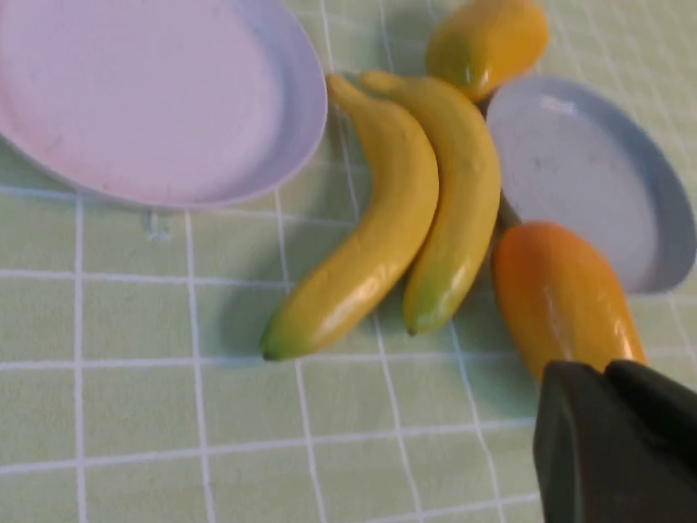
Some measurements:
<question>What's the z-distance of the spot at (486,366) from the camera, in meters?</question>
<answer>0.354 meters</answer>
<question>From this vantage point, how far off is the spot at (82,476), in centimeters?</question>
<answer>24.8 centimeters</answer>
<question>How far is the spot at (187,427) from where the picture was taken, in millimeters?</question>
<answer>273 millimeters</answer>
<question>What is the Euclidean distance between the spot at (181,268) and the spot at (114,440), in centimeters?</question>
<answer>8.1 centimeters</answer>
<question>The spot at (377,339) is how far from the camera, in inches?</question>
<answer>13.1 inches</answer>
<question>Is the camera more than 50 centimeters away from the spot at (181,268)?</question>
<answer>no</answer>
